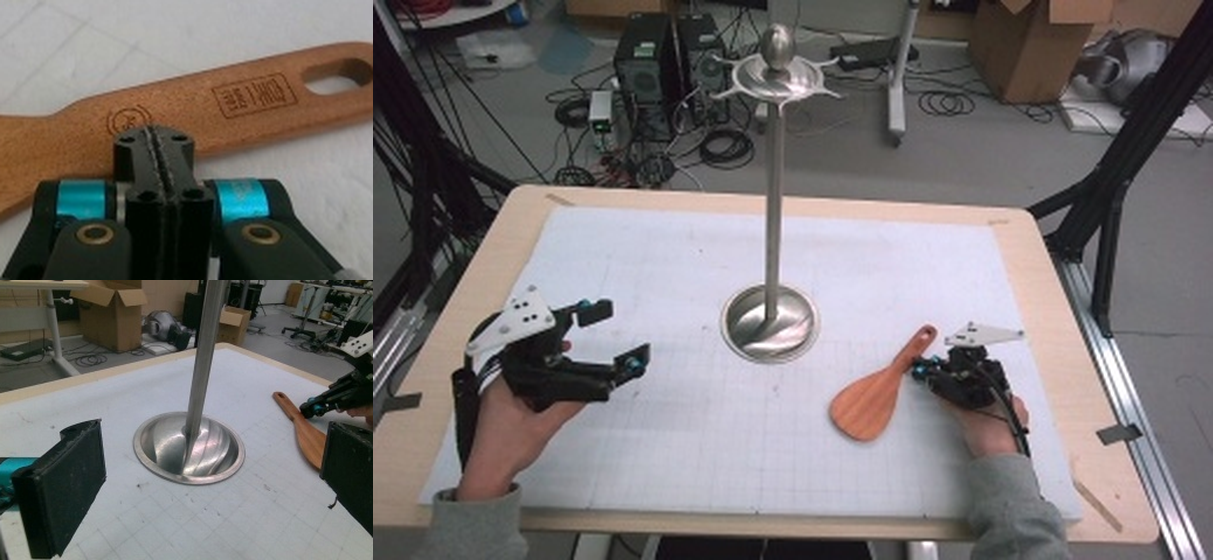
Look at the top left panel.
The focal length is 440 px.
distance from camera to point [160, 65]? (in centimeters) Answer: 13.2 cm
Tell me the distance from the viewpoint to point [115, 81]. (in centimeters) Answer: 12.7 cm
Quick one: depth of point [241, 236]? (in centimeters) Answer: 6.9 cm
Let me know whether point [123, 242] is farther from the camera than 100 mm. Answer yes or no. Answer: no
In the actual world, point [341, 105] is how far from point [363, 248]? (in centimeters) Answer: 3.7 cm
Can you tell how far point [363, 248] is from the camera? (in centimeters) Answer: 10.7 cm
